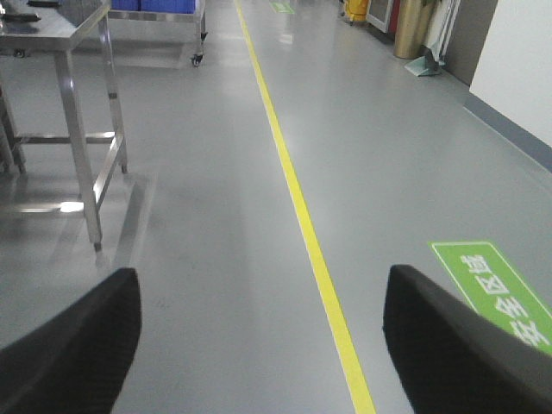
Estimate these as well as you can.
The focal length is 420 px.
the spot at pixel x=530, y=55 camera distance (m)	2.5
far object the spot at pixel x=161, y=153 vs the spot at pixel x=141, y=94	spot at pixel x=141, y=94
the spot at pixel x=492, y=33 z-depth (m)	2.8
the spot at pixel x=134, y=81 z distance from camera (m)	3.2
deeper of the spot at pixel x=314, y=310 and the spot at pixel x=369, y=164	spot at pixel x=369, y=164
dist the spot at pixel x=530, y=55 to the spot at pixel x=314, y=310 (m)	2.1
